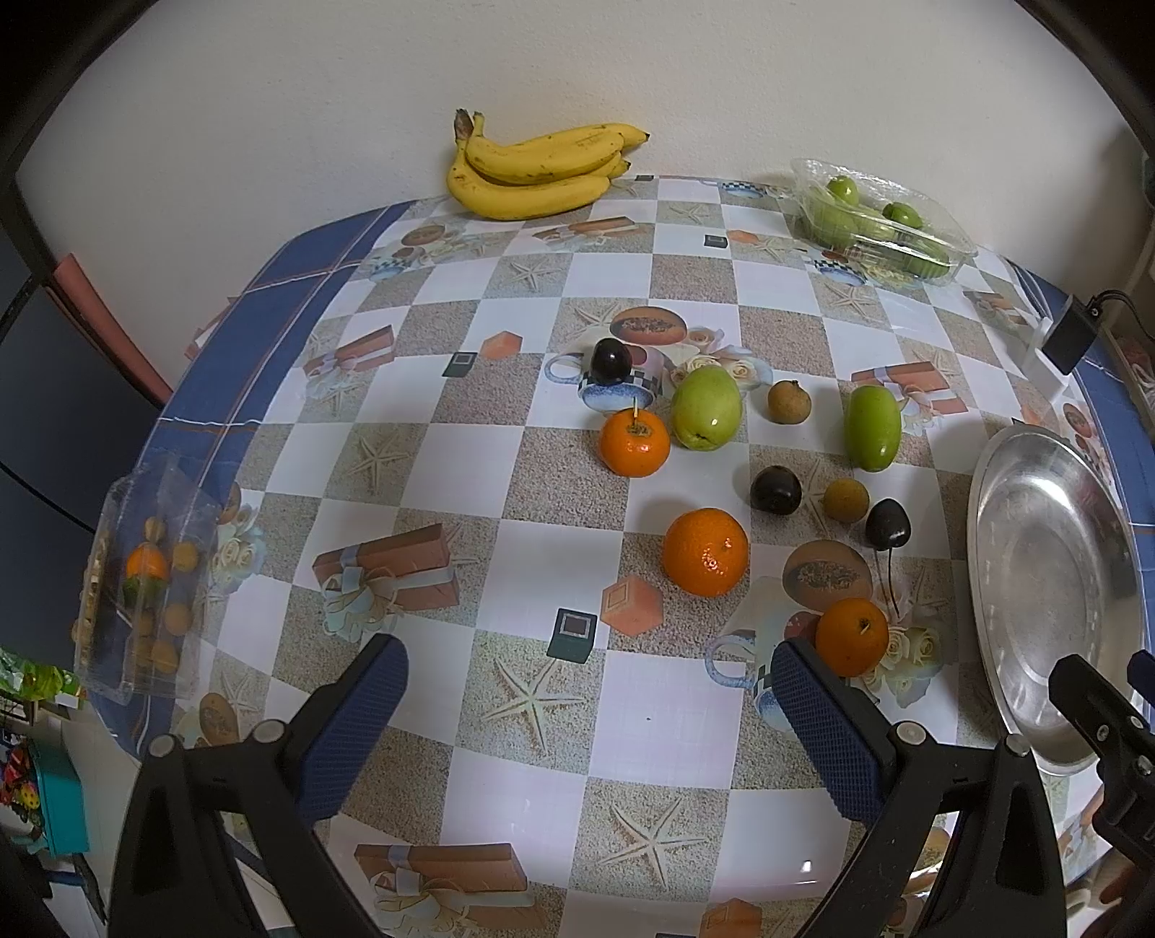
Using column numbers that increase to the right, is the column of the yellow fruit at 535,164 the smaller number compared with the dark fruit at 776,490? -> yes
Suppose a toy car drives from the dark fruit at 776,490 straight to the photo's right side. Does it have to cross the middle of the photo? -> no
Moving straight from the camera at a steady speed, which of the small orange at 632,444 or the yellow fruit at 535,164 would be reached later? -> the yellow fruit
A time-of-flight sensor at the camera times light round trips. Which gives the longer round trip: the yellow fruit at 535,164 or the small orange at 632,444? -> the yellow fruit
